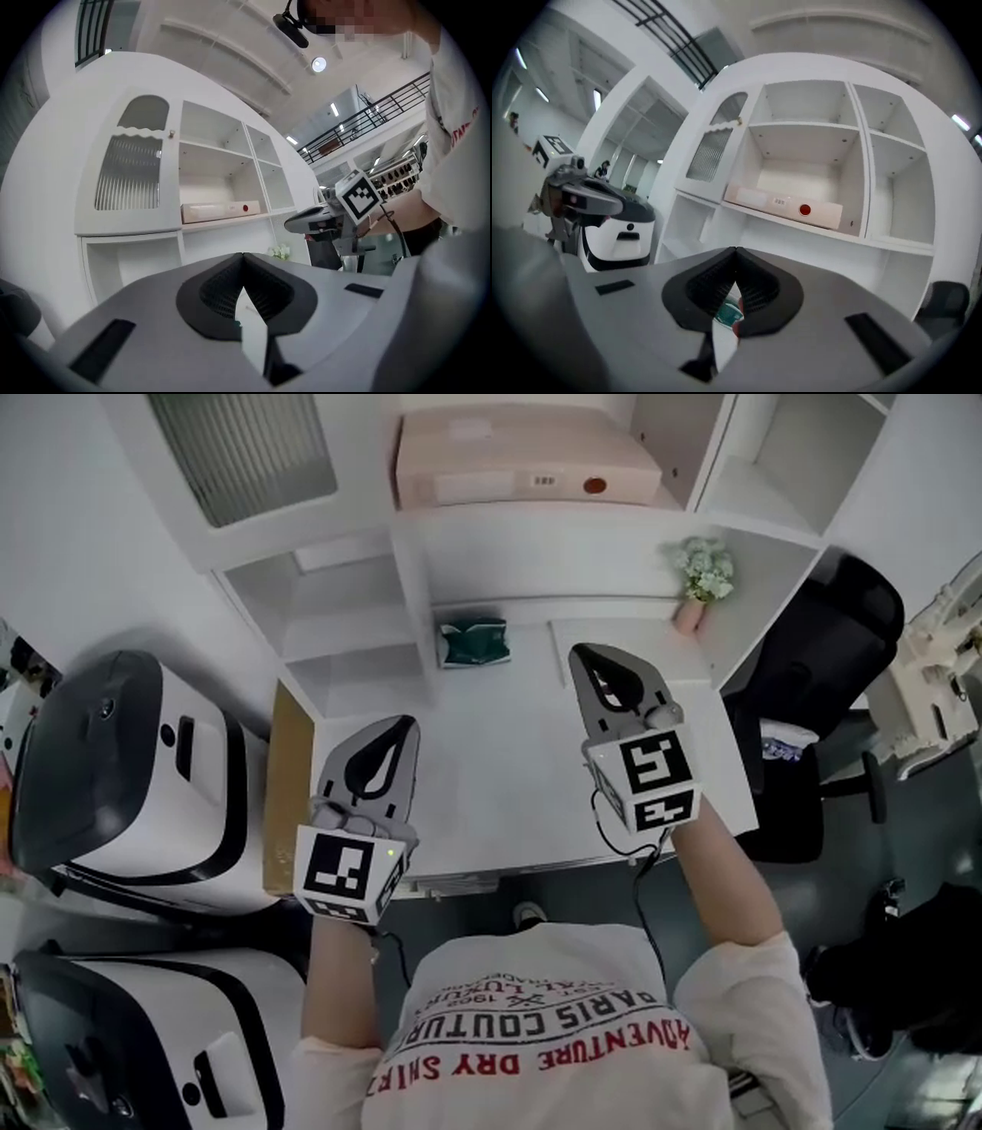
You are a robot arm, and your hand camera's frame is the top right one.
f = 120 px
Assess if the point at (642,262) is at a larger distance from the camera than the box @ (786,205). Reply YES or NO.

YES

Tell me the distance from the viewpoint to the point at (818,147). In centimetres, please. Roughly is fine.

37

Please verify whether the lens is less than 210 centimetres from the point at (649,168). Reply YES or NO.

NO

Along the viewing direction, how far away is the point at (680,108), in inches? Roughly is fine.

54

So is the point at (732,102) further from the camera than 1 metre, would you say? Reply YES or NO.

NO

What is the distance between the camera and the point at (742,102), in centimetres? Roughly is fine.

47

